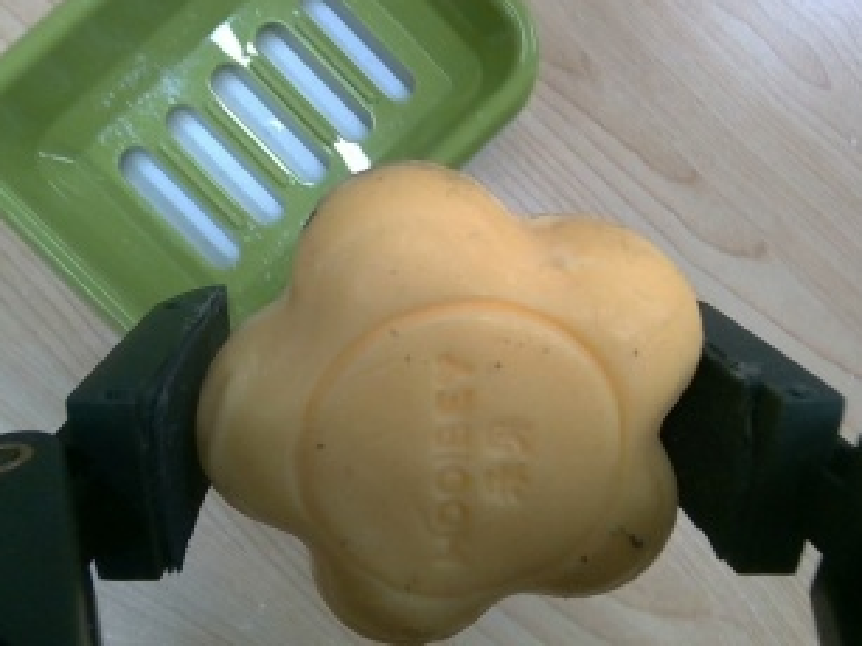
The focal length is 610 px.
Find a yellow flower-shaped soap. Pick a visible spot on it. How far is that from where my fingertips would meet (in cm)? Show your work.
Where the fingertips would meet: at (440, 344), depth: about 11.2 cm
Yellow flower-shaped soap: at (439, 397), depth: about 6.5 cm
Ahead = object depth - fingertip depth = 6.5 - 11.2 = -4.7 cm
Right of the fingertips: about -0.4 cm
Down from the fingertips: about 0.3 cm
Straight-line distance = sqrt(ahead^2 + right^2 + down^2) = sqrt((-4.7)^2 + (-0.4)^2 + 0.3^2) = 4.7 cm
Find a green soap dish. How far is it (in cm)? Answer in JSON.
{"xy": [200, 91], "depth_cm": 17.2}
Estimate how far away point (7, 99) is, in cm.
14.5
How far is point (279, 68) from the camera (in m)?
0.18
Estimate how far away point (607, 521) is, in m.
0.07
